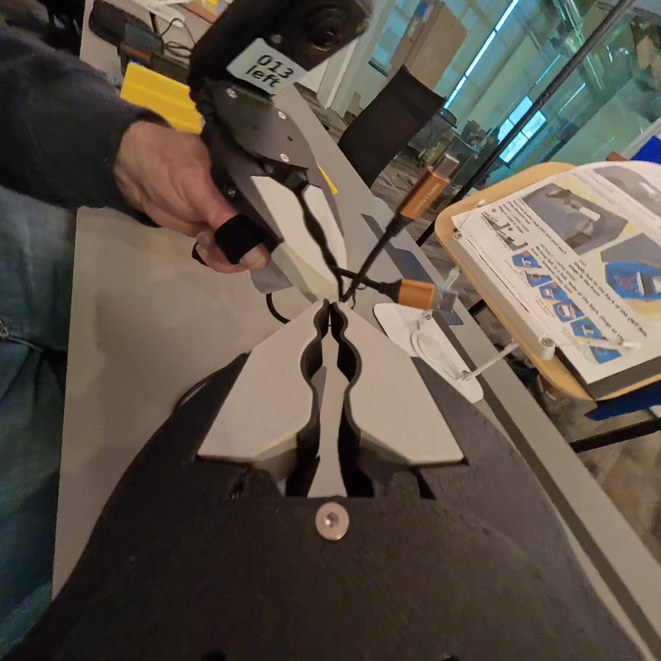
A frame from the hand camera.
Question: Estimate the real-world distance between the point at column 473, row 448 and the printed instruction sheet @ column 572, row 268. I need it in centimeters. Digits only.
Answer: 43

Question: Tell me the distance between the point at column 545, row 269 and the point at column 630, row 275. I need it in centimeters. Digits only.
Answer: 9

Question: Which is the far one, the point at column 510, row 274 or the point at column 473, row 448?
Answer: point at column 510, row 274

Question: How far from the camera would you say the point at column 649, row 67 is? I need it in centimeters. Digits only.
Answer: 336

